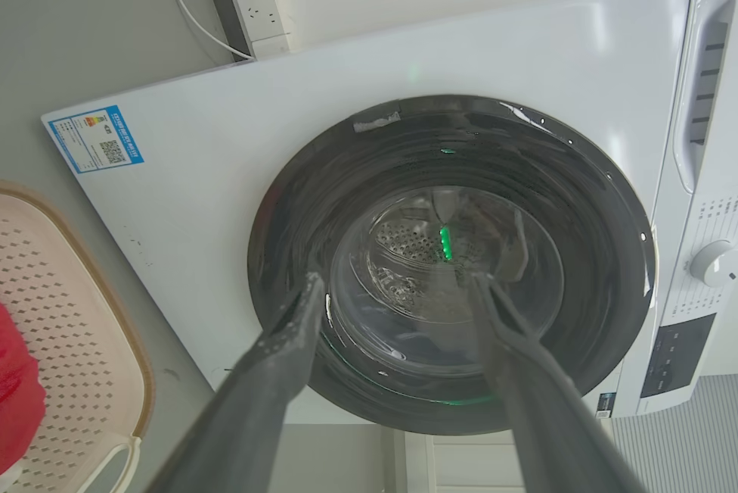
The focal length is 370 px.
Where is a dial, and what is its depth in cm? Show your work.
Pixel: (719, 260)
Edges: (705, 283), (730, 244)
Apparent span = sqrt((730 - 705)^2 + (283 - 244)^2) = 46 px
Physical span: about 5.7 cm
Distance = focal length * physical span / apparent span = 370 * 5.7 / 46 = 45.8 cm
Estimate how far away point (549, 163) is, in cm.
36.6
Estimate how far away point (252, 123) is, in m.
0.41
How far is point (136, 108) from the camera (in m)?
0.42
